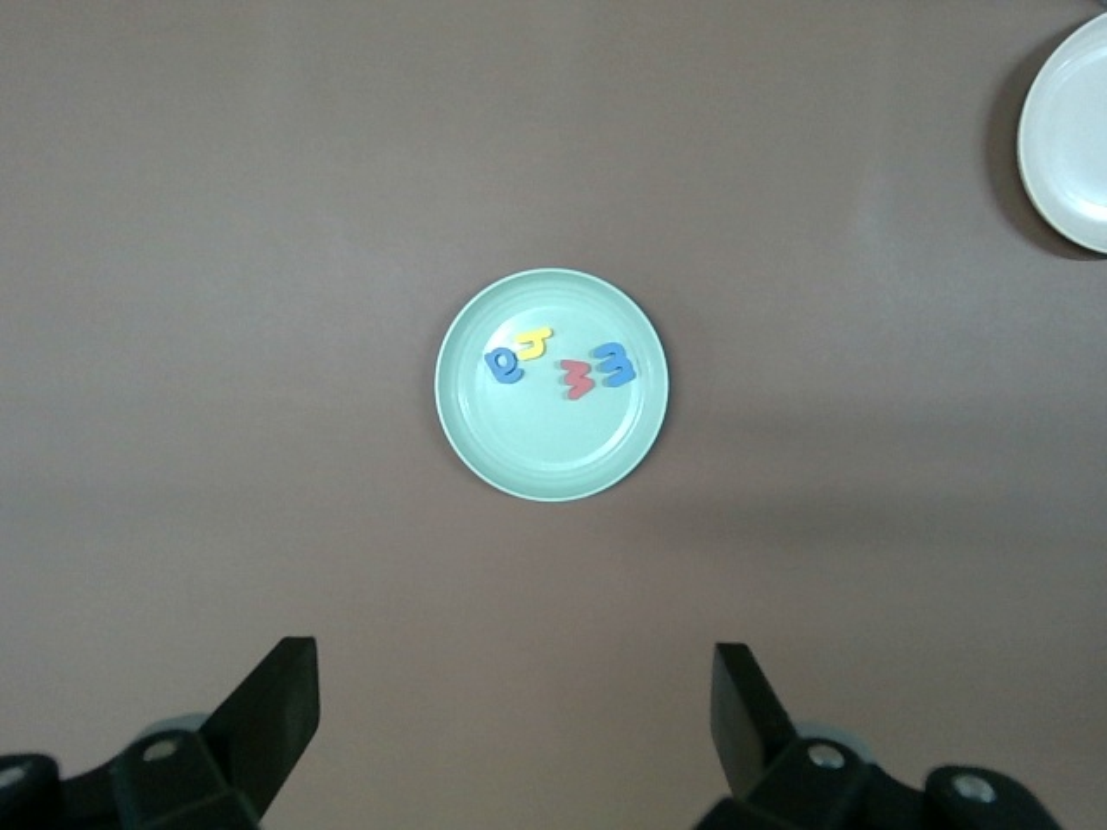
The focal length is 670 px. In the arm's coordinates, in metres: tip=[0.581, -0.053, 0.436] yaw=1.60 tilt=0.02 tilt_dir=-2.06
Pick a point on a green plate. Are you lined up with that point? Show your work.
Green plate: pixel (547, 436)
Spot straight below the gripper: (558, 455)
Gap right in the picture: about -0.010 m
Gap up in the picture: about 0.016 m
Picture right, in the arm's axes = (cos(yaw), sin(yaw)) = (cos(1.60), sin(1.60)) = (-0.029, 1.000)
Picture up, in the arm's axes = (-sin(yaw), cos(yaw)) = (-1.000, -0.029)
Move = gap right * picture right + gap up * picture up = -0.010 * (-0.029, 1.000) + 0.016 * (-1.000, -0.029) = (-0.016, -0.010) m
New position = tip + move = (0.581, -0.053) + (-0.016, -0.010) = (0.565, -0.063) m
Distance to move = sqrt((-0.016)^2 + (-0.010)^2) = 0.019 m
Lined up (within 0.02 m)? 0.019 < 0.02, so yes
